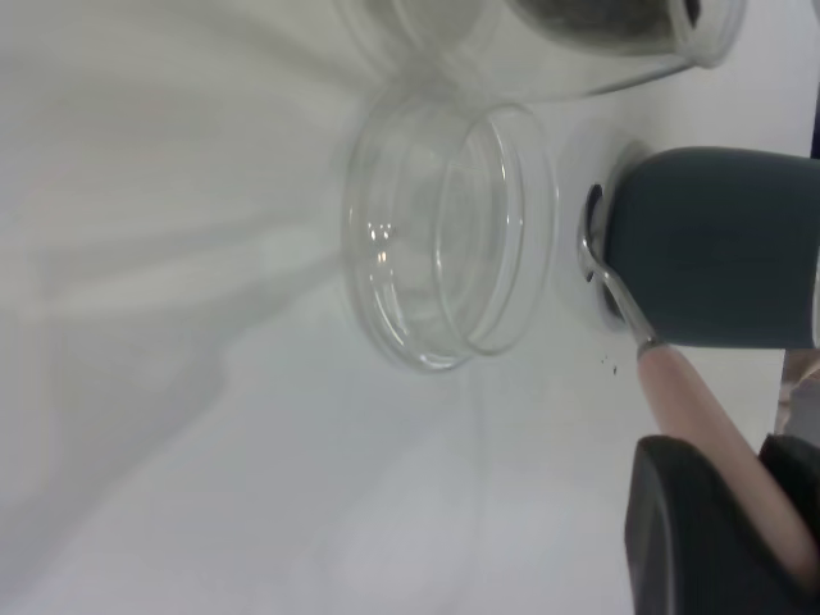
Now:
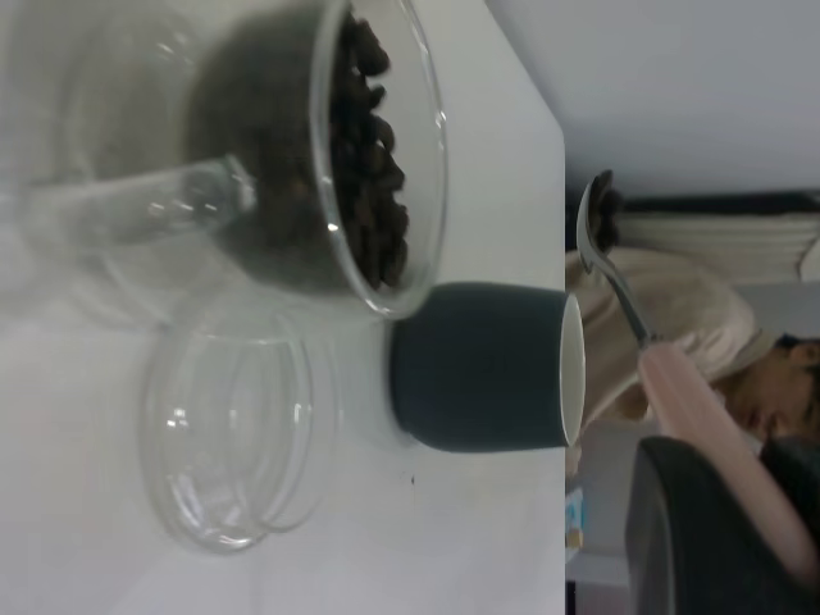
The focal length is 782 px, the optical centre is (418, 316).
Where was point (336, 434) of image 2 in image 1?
[540, 290]
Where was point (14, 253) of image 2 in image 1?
out of view
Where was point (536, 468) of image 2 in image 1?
[745, 403]
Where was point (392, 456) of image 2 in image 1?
[596, 335]
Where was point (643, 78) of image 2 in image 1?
out of view
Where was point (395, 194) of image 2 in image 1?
out of view
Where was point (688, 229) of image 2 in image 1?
out of view
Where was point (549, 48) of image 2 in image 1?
out of view
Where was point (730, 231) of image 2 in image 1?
out of view
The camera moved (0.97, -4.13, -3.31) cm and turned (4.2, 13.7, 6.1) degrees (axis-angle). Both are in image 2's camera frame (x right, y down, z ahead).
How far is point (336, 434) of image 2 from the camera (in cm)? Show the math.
Same point in image 1: (540, 290)
Lens distortion: small
Corrected for the turn = (540, 290) rotated by (-4.2, -13.7, -6.1) degrees = (352, 345)
Shift in y = 345 − 434 = -89 px
Pixels from centre = 345 − 316 = 29 px
Depth = (focal length × move down − pixels from centre × move ahead) / shift = (782 × (-4.13) − 29 × (-3.31)) / (-89) = (-3229.66 − (-95.99)) / (-89) = -3133.67 / (-89) = 35.2 cm
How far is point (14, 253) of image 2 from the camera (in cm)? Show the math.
Same point in image 1: out of view, so can't triangulate
Depth ≈ 18.8 cm
